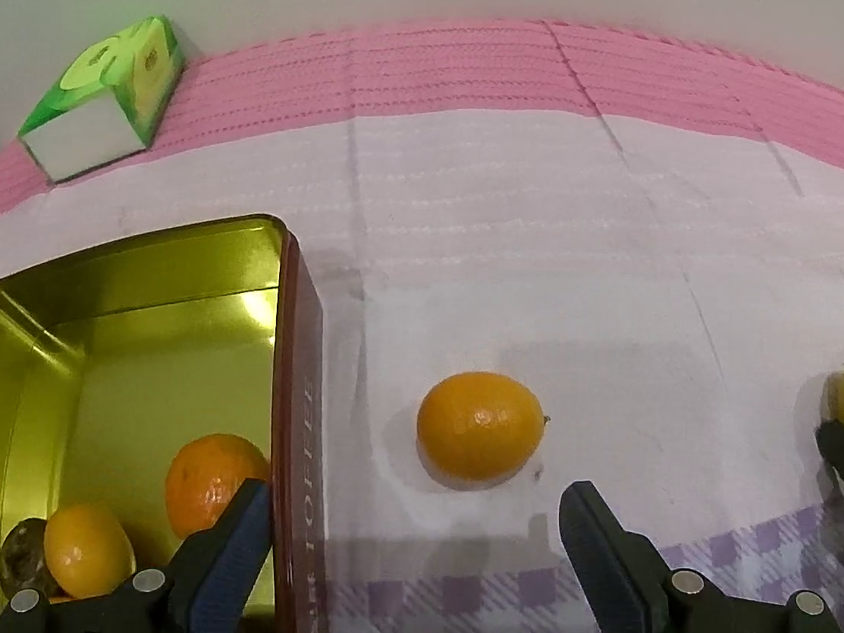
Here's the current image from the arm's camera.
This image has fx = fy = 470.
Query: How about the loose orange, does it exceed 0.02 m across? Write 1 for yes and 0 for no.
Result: 1
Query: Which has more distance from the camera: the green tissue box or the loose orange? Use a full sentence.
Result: Of the pair the loose orange and the green tissue box, the one farther out is the green tissue box.
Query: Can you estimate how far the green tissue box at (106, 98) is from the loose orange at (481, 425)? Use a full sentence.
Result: The estimated distance from the green tissue box to the loose orange is 0.297 m.
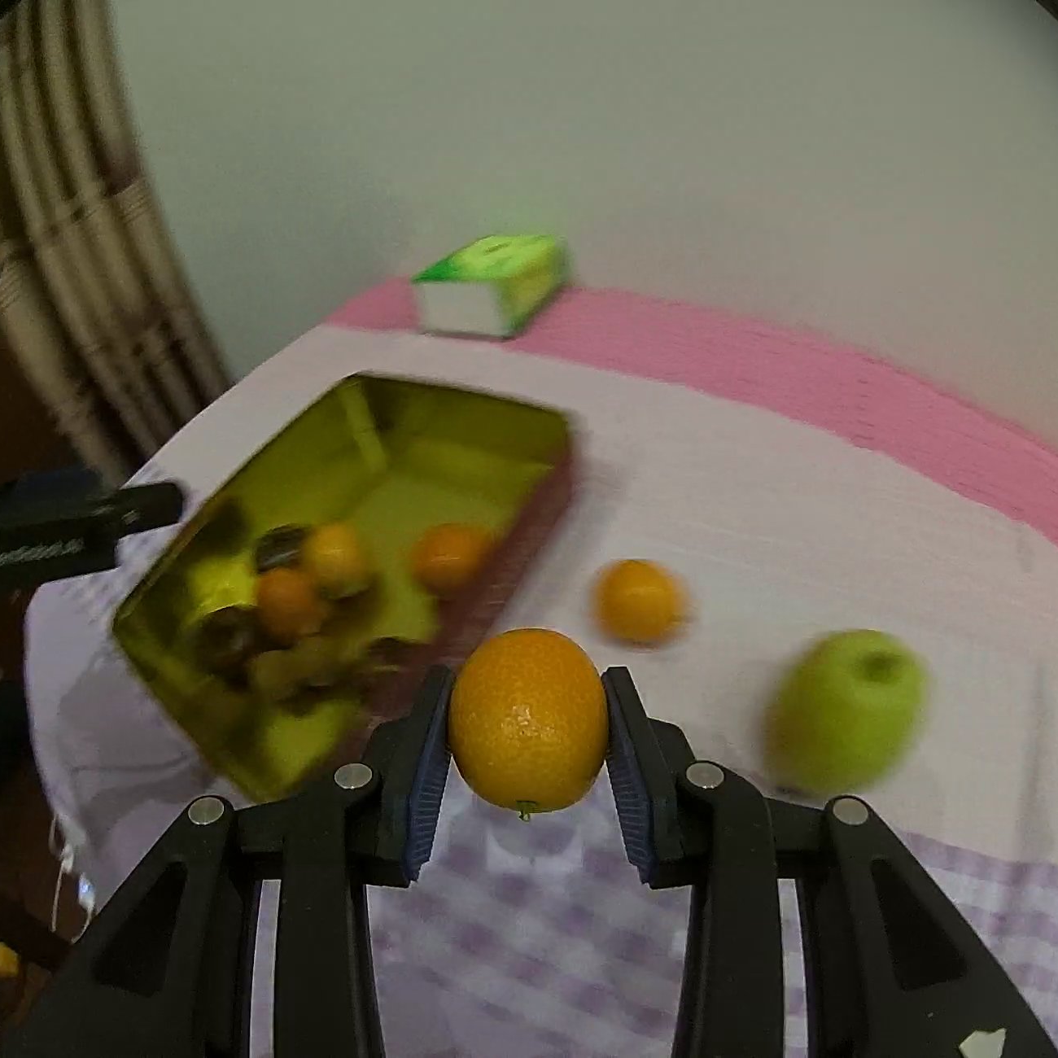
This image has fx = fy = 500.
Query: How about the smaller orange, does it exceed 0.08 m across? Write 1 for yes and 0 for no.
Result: 0
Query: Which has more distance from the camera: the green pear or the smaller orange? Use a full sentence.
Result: Of the pair the smaller orange and the green pear, the one farther out is the smaller orange.
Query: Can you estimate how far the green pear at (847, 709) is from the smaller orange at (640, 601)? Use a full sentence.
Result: The estimated distance from the green pear to the smaller orange is 0.096 m.
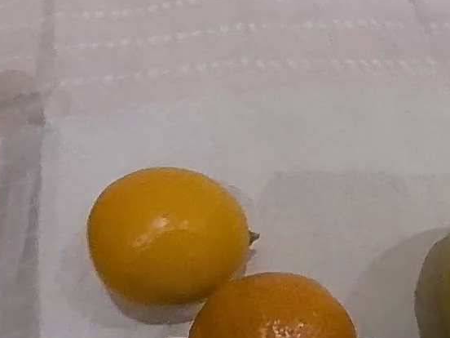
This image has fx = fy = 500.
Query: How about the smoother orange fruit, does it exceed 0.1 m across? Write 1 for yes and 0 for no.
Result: 0
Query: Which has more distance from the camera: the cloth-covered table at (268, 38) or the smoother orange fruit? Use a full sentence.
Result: Of the pair the smoother orange fruit and the cloth-covered table, the one farther out is the cloth-covered table.
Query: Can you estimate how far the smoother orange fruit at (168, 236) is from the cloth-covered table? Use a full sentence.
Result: The estimated distance from the smoother orange fruit to the cloth-covered table is 0.100 m.
